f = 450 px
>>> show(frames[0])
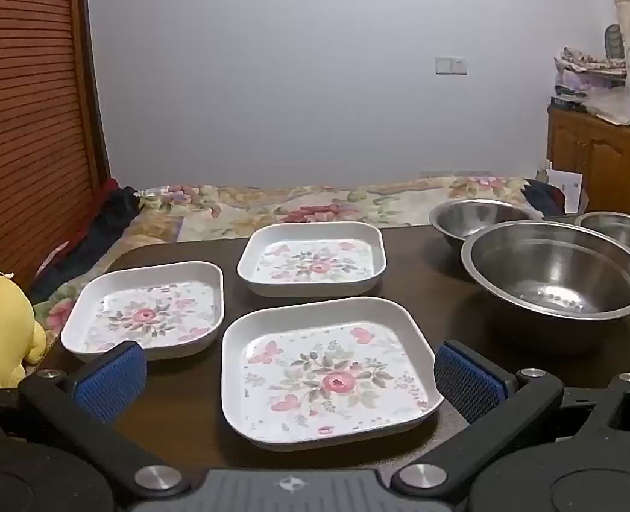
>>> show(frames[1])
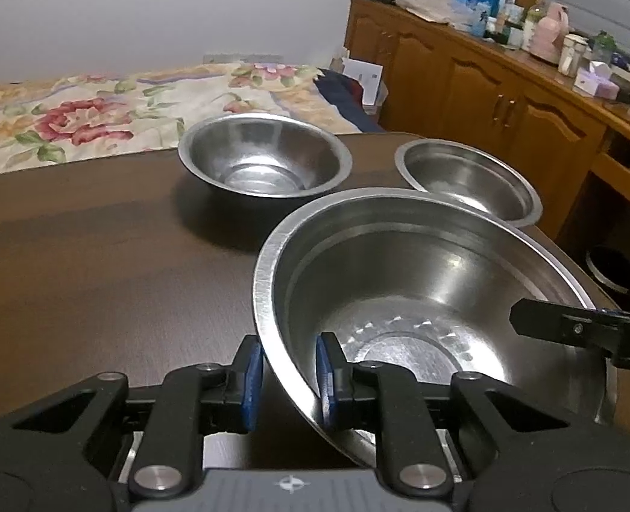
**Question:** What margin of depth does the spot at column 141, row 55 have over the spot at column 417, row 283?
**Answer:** That's about 1.50 m.

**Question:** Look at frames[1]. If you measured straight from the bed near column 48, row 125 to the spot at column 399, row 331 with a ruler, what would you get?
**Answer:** Roughly 1.02 m.

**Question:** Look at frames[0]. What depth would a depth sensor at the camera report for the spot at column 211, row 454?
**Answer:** The spot at column 211, row 454 sits about 0.25 m away.

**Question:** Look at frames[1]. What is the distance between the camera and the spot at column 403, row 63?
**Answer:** Estimated at 1.74 m.

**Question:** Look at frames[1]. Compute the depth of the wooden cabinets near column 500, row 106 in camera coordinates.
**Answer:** It's about 1.33 m away.

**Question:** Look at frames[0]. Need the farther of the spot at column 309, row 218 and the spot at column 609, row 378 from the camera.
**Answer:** I'd go with the spot at column 309, row 218.

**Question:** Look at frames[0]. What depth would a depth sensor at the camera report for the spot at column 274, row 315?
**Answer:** The camera is 0.36 m from the spot at column 274, row 315.

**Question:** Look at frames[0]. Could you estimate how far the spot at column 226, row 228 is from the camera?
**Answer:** Looks like 1.27 m.

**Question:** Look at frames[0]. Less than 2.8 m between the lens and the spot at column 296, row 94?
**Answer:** Yes

